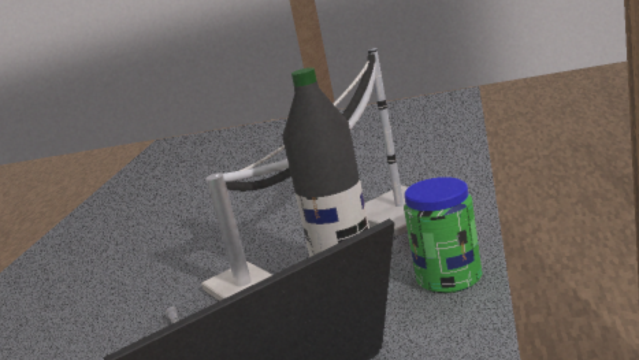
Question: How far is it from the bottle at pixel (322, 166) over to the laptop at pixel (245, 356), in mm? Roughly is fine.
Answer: 297

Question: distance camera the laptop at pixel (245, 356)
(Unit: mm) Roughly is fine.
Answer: 662

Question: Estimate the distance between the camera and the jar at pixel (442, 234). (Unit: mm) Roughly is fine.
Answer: 883

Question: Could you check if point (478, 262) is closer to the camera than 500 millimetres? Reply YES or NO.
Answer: NO

